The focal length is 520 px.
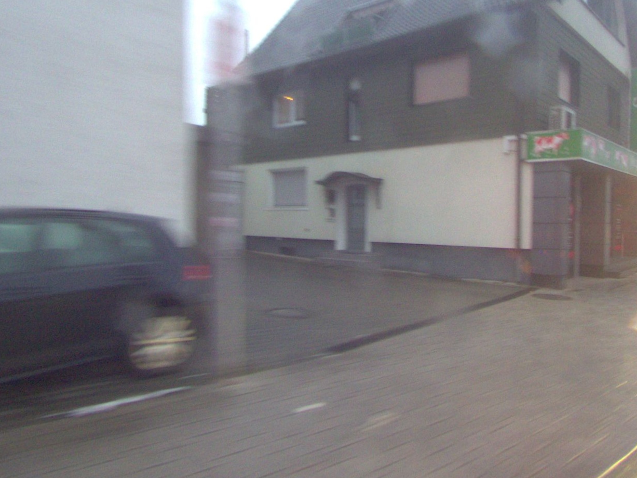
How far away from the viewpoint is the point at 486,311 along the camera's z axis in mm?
8232

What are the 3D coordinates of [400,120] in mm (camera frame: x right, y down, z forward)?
(2285, -3186, 14443)

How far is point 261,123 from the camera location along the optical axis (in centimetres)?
1834

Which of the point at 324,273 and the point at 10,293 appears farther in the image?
the point at 324,273

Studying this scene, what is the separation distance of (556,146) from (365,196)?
5.61m

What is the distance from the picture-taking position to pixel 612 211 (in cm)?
1789

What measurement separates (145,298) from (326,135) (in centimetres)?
1268

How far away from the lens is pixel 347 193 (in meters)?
16.2

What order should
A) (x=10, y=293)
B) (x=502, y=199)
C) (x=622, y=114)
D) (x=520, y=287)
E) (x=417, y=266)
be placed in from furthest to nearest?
(x=622, y=114), (x=417, y=266), (x=502, y=199), (x=520, y=287), (x=10, y=293)

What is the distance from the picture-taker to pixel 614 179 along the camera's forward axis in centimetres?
1707

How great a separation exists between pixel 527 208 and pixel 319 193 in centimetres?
665

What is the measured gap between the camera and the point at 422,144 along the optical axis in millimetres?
14068

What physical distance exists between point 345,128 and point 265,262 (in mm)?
4650

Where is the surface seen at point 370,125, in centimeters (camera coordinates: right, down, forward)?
(154, -321, 1519)

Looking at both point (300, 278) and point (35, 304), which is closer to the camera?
point (35, 304)

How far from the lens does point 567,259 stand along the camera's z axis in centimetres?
1391

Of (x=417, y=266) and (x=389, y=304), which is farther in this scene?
(x=417, y=266)

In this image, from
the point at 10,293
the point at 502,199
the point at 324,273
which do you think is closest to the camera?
the point at 10,293

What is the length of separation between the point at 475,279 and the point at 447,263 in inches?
45.8

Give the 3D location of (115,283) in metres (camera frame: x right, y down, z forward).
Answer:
(-1.64, 0.34, 4.14)

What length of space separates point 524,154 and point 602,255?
4.48 metres

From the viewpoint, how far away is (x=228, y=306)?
297 inches

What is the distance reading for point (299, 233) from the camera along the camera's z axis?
56.7 feet
